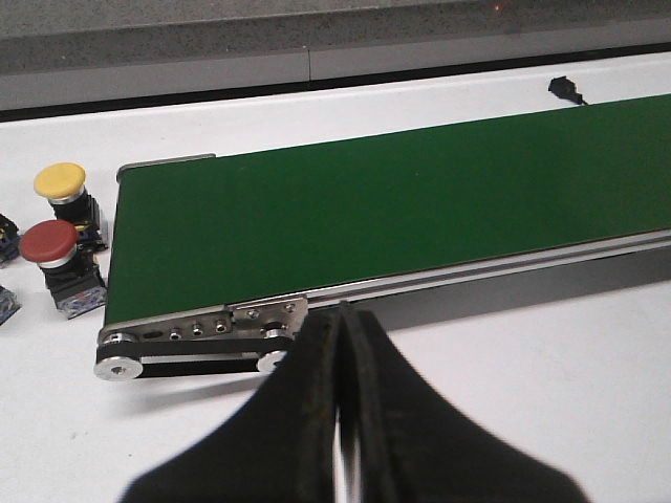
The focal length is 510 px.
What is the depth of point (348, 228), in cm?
37.7
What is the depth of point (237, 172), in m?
0.419
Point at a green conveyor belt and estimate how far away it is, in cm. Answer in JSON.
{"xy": [264, 224], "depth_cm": 38.0}
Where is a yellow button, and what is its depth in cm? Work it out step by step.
Pixel: (59, 180)
Opposite edges: (35, 180), (84, 180)
Size in pixels = 84 - 35 = 49 px
Actual size ~ 3.7 cm
Depth = focal length * actual size / size in pixels = 510 * 3.7 / 49 = 38.5 cm
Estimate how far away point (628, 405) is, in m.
0.360
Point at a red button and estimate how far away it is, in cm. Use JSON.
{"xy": [49, 240], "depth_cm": 36.3}
